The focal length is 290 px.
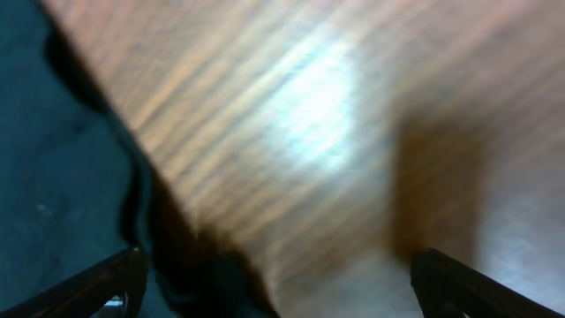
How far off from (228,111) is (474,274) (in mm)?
91

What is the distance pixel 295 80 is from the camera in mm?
99

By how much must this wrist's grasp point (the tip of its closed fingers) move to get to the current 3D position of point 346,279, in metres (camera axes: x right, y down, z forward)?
(0.025, 0.010, 0.010)

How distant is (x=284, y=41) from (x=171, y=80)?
0.049 metres

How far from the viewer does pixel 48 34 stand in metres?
0.126

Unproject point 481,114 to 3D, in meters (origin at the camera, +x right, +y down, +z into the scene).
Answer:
(0.060, -0.013, 0.084)

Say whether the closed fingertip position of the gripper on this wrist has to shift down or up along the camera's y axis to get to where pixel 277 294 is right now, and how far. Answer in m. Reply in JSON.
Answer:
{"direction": "down", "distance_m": 0.020}

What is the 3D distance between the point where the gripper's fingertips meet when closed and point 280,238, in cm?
1.6

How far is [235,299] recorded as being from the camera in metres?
0.120

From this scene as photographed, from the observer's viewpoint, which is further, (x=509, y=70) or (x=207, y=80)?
(x=207, y=80)

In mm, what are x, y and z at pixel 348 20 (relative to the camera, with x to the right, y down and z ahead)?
(22, -44, 91)

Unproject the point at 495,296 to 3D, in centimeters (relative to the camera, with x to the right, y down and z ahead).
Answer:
(4.7, 3.0, 6.2)

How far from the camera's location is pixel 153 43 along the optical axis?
114mm

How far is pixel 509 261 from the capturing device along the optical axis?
88 millimetres

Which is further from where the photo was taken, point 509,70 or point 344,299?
point 344,299

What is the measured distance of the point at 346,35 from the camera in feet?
0.303

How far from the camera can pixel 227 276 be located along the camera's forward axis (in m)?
0.120

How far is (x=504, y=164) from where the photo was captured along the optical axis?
0.278ft

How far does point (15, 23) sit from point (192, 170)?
0.343ft

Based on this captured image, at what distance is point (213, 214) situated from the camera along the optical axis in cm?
11.8

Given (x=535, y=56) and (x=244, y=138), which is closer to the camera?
(x=535, y=56)

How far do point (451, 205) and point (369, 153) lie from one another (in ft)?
0.099

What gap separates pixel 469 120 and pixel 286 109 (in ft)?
0.188

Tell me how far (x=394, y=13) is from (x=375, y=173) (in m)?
0.050

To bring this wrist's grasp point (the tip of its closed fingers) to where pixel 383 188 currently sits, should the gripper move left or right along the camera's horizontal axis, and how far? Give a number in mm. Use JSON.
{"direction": "right", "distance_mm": 35}
